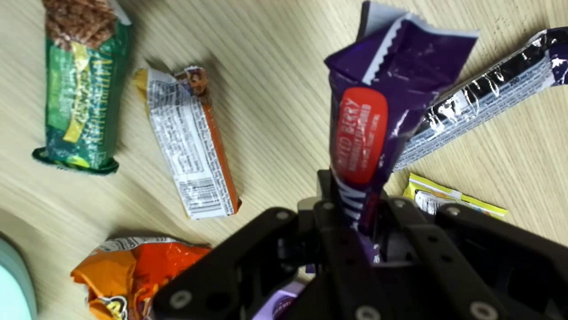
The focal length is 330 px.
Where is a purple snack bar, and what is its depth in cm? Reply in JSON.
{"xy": [399, 84], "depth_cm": 10.9}
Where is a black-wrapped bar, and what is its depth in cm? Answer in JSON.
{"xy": [483, 102], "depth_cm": 22.8}
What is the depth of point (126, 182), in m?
0.263
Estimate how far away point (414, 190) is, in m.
0.280
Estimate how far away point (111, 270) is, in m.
0.241
